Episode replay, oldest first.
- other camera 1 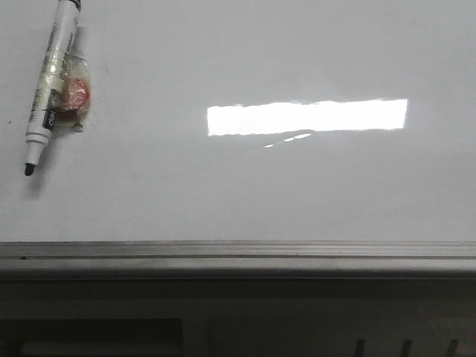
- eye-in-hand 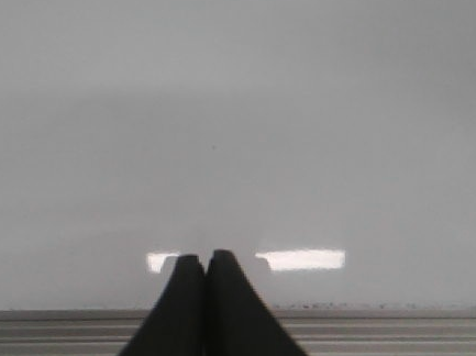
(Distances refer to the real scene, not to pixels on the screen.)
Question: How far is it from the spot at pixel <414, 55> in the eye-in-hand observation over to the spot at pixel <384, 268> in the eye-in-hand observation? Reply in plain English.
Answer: A straight line from the spot at pixel <414, 55> in the eye-in-hand observation to the spot at pixel <384, 268> in the eye-in-hand observation would be 0.069 metres long.

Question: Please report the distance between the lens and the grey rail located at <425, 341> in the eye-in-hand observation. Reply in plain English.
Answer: The grey rail located at <425, 341> in the eye-in-hand observation lies at roughly 0.158 metres from the camera.

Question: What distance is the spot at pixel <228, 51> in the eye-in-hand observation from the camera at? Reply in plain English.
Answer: The camera is separated from the spot at pixel <228, 51> in the eye-in-hand observation by 0.175 metres.

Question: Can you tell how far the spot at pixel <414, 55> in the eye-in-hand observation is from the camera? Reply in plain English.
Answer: Measured from the camera, the spot at pixel <414, 55> in the eye-in-hand observation is 0.176 metres away.

